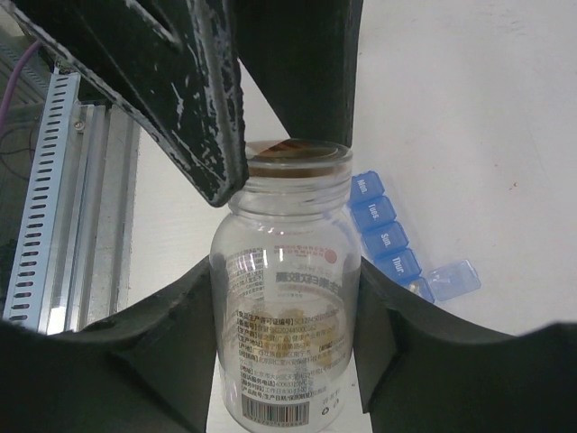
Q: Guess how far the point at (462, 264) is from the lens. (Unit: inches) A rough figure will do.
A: 12
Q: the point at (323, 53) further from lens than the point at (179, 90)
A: yes
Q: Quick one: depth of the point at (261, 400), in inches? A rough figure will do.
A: 4
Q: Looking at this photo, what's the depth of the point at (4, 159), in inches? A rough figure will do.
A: 17
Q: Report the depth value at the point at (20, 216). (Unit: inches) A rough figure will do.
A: 16
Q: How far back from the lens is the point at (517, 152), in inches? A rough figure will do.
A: 15
